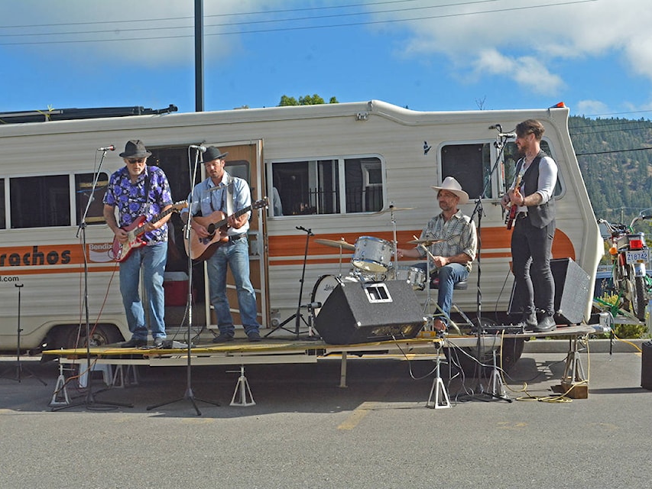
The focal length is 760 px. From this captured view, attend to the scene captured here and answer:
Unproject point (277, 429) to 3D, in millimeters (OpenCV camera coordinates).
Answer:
(-391, 1502, 6177)

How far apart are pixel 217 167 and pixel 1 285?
10.7 ft

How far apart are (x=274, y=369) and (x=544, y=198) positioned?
4.46 m

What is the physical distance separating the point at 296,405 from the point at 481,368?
1977 mm

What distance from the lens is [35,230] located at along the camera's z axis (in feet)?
29.4

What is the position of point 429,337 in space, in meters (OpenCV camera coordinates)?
(0.96, 0.86, 7.02)

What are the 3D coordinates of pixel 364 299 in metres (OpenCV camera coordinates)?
(0.35, 0.49, 6.76)

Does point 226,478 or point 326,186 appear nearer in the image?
point 226,478

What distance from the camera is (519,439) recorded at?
5.53m

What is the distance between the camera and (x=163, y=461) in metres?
5.27

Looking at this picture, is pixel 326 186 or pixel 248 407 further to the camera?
pixel 326 186

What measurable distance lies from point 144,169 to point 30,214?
2.11m

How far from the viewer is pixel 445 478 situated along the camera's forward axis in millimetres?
4662

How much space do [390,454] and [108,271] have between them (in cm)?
470

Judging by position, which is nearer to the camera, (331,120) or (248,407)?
(248,407)

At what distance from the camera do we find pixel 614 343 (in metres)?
10.4

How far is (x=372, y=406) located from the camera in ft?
22.8

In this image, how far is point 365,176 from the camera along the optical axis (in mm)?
8391

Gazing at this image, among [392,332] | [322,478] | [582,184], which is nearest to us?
[322,478]

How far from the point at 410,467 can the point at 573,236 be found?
409 cm

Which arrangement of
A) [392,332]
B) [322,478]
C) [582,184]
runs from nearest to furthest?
[322,478]
[392,332]
[582,184]

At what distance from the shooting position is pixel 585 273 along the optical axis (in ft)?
25.3

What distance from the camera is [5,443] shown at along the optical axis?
19.4 feet
